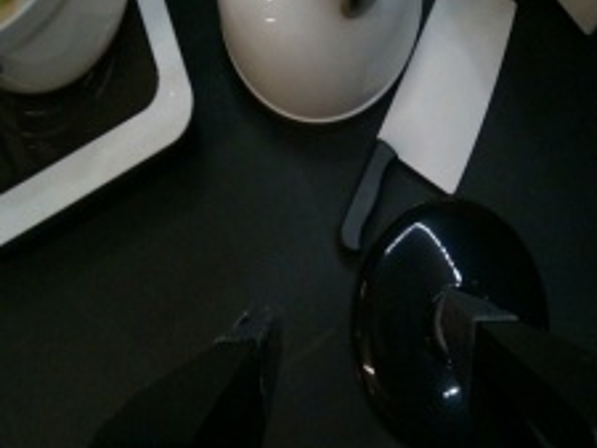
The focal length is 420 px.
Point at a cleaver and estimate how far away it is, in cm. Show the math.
Position in the image: (457, 62)
Opposite edges: (393, 102), (476, 137)
Size in pixels = √((476 − 393)² + (137 − 102)²) = 90 px
Physical size ≈ 4.9 cm
Depth = focal length × physical size ÷ size in pixels = 420 × 4.9 ÷ 90 = 22.9 cm
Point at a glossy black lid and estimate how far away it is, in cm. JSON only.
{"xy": [401, 337], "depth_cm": 22.0}
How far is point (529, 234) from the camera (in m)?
0.23
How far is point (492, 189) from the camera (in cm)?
23.4
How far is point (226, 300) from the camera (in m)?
0.22
